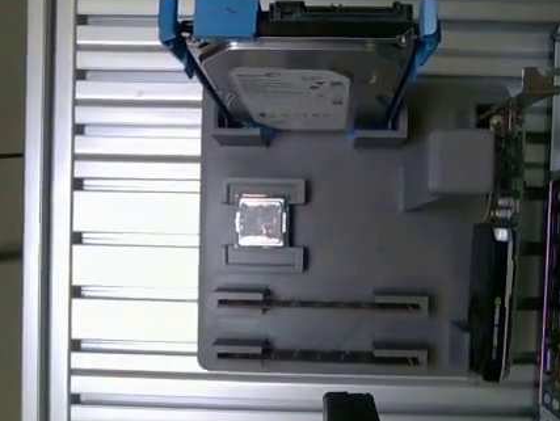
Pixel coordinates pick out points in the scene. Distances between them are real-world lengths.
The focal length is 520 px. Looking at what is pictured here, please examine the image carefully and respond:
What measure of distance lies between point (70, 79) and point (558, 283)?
36.9cm

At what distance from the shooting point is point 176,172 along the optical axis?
1.252ft

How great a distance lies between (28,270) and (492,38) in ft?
1.229

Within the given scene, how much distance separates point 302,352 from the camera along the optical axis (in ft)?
1.174

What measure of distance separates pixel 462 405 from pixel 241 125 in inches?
9.82

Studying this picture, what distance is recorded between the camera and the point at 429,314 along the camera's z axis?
1.159ft

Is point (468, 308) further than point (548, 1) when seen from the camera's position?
No

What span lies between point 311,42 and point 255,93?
0.226 ft

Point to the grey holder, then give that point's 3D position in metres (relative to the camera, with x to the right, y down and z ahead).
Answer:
(352,236), at (0.051, 0.019, 0.361)

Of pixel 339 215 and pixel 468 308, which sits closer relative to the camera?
pixel 468 308

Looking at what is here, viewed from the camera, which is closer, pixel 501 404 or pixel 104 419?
pixel 501 404

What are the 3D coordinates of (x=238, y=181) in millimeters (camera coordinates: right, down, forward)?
(-28, -19, 362)

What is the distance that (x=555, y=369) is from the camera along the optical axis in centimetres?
31.8

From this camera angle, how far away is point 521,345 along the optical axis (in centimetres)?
35.4

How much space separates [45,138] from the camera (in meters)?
0.391

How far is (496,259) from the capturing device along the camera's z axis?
0.283 meters

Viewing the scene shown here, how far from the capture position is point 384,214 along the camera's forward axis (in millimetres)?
360

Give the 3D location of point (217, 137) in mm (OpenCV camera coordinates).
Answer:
(-40, -47, 342)
